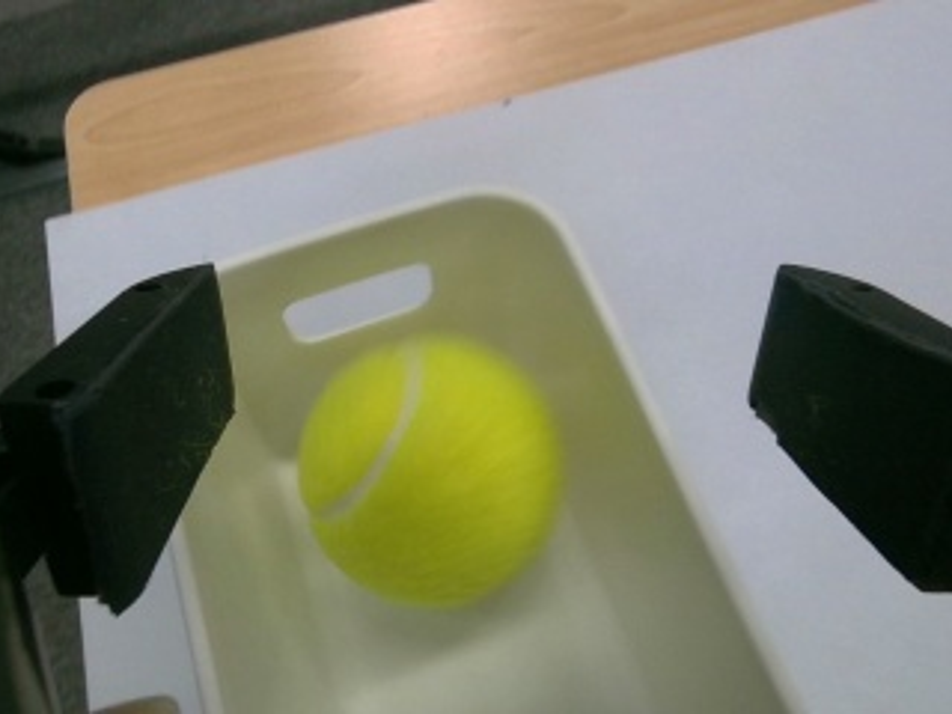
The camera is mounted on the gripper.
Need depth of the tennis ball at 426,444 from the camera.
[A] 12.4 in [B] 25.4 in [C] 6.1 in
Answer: [C]
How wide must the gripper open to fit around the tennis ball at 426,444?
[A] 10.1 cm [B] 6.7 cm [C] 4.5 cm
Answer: [B]
